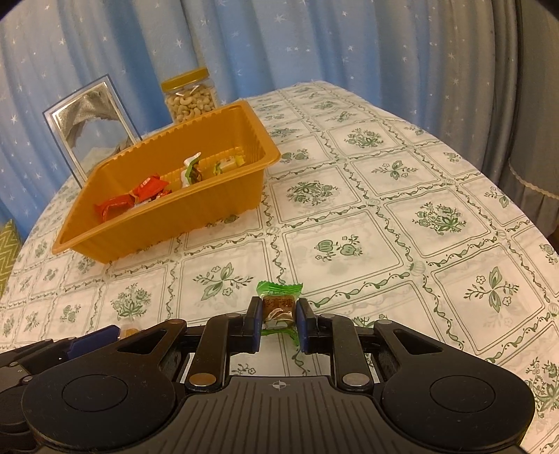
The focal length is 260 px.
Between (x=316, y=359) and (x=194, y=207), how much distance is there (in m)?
0.174

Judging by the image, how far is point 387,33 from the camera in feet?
1.890

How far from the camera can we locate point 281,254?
0.728ft

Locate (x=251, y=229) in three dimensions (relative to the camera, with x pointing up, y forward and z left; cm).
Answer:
(1.2, 25.4, 2.6)

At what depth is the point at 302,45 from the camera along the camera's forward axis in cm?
58.7

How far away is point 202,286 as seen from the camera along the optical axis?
21.5 centimetres

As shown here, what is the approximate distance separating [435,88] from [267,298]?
1.094 metres

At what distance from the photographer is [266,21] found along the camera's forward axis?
53.8 cm

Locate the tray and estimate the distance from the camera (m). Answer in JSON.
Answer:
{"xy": [168, 213], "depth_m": 0.234}

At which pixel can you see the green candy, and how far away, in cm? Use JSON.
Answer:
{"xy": [280, 304], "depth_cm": 13.5}

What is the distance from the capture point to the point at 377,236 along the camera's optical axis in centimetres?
21.2

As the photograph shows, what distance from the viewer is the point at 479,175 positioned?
0.232 meters

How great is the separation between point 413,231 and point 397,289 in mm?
61

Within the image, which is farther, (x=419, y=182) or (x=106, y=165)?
(x=106, y=165)

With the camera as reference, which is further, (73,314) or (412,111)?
(412,111)

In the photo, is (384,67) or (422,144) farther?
(384,67)

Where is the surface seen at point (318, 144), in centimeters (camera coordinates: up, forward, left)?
(13.4, 34.0, -5.4)

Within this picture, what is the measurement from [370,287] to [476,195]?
16.4 cm

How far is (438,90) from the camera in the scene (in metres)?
0.777
